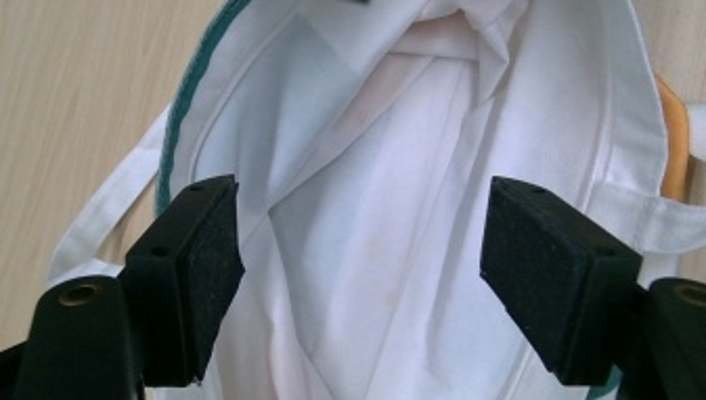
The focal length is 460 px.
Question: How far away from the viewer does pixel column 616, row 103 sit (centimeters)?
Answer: 20.3

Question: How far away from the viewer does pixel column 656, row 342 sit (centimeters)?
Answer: 6.7

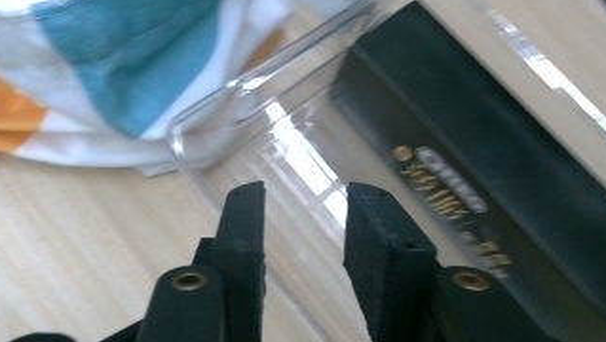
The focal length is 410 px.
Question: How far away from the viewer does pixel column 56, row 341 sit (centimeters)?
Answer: 5.7

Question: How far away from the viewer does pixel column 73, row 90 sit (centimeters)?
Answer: 15.1

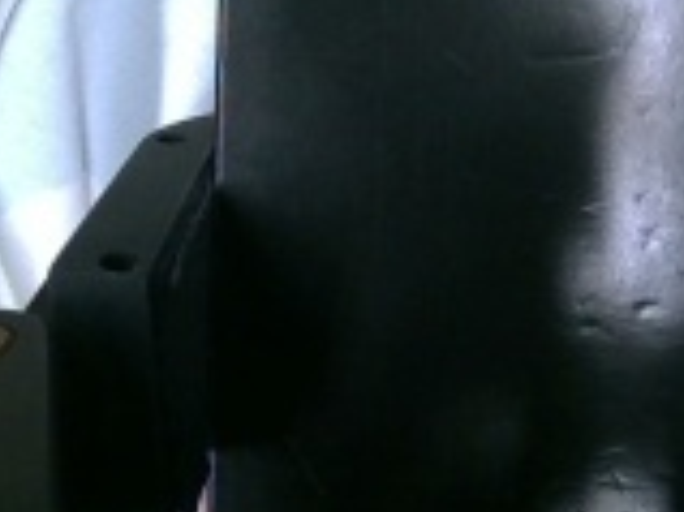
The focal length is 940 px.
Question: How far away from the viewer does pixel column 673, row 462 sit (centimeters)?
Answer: 8.7

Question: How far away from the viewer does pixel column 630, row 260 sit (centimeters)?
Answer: 8.5

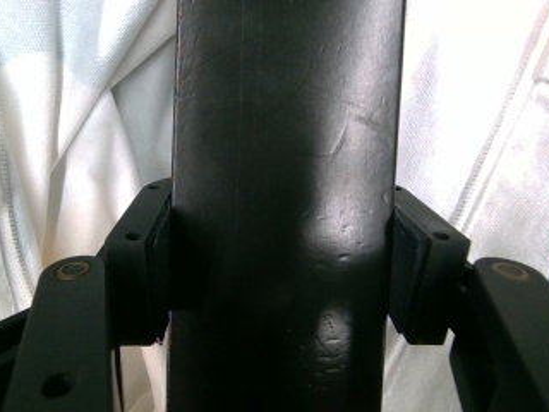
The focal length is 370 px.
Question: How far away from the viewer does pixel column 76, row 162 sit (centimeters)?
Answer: 17.3

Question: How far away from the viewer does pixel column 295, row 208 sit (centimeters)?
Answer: 8.7

